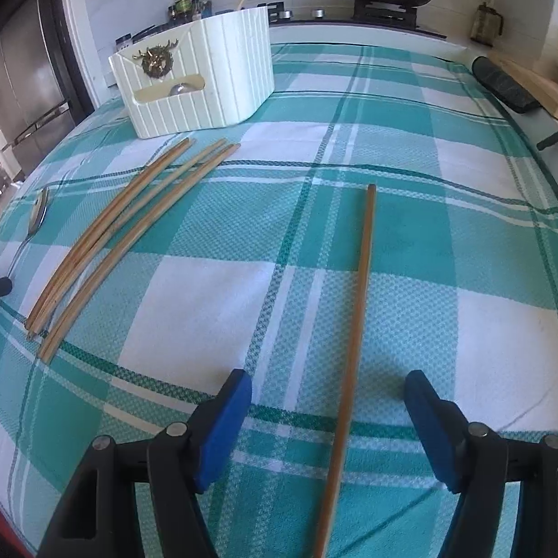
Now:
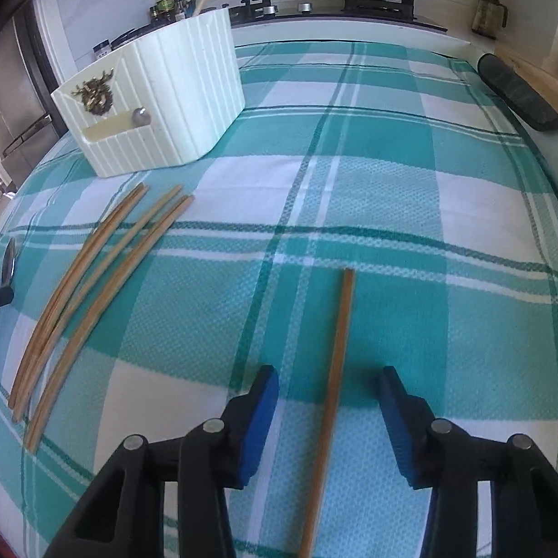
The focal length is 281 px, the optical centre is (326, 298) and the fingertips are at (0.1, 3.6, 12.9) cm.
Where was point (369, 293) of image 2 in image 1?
[387, 204]
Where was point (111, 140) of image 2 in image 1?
[162, 102]
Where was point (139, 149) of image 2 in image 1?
[188, 111]
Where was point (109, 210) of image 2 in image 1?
[155, 158]
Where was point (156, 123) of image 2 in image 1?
[209, 88]
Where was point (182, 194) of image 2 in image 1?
[228, 143]
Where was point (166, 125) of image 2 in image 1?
[218, 91]
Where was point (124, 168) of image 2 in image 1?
[168, 129]
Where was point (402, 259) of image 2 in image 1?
[411, 186]
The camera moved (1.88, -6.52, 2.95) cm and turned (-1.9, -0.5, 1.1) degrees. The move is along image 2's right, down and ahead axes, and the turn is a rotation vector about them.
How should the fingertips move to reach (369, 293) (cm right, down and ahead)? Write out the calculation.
Match in image 1: (387, 204)
Lens distortion: small
With the camera's turn undone = (387, 204) rotated by (1.9, 0.5, -1.1) degrees = (388, 192)
Disparity in y = 192 − 293 = -101 px
Pixels from centre = 192 − 298 = -106 px
Depth = (focal length × move down − pixels from centre × move ahead) ÷ disparity = (281 × (-6.52) − (-106) × 2.95) ÷ (-101) = (-1832.12 − (-312.7)) ÷ (-101) = -1519.42 ÷ (-101) = 15.0 cm
Right of the camera = (x − centre x) × depth ÷ focal length = (369 − 326) × 15.0 ÷ 281 = 2.3 cm
Down from the camera = (y − centre y) × depth ÷ focal length = (293 − 298) × 15.0 ÷ 281 = -0.3 cm
From the fingertips = (right, down, depth) − fingertips = (2.3, -0.3, 15.0) − (0.1, 3.6, 12.9) = (2.2, -3.9, 2.1) cm
Between the fingers? no
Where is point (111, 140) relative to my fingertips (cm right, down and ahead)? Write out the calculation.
Match in image 1: (162, 102)
Lens distortion: too large to triangulate
Estimated depth ≈ 16.1 cm
Right of the camera ≈ -18.9 cm
Down from the camera ≈ -13.9 cm
From the fingertips = (right, down, depth) − fingertips = (-18.9, -13.9, 16.1) − (0.1, 3.6, 12.9) = (-19.0, -17.5, 3.2) cm
Between the fingers? no
